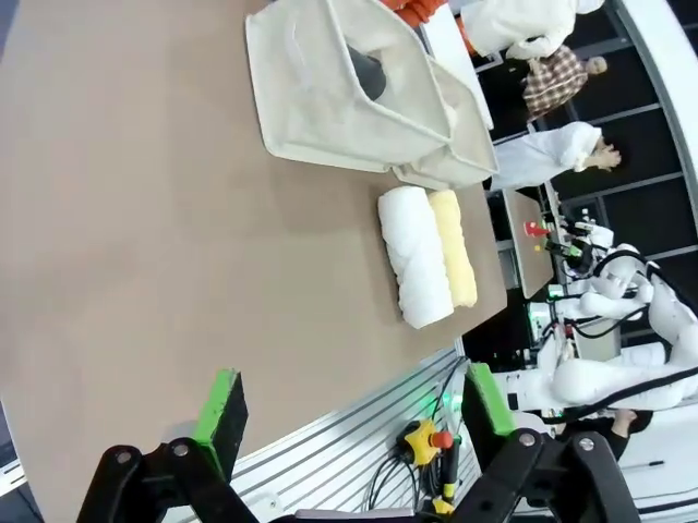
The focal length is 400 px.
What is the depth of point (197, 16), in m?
0.387
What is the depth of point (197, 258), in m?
0.345
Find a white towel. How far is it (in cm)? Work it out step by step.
Position in the image: (414, 256)
Edges: (400, 188), (432, 322)
Size in the image = sqrt((432 - 400)^2 + (322 - 188)^2) = 138 px
Physical size: about 20.4 cm
Depth = focal length * physical size / size in the image = 400 * 20.4 / 138 = 59.1 cm
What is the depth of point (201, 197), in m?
0.359
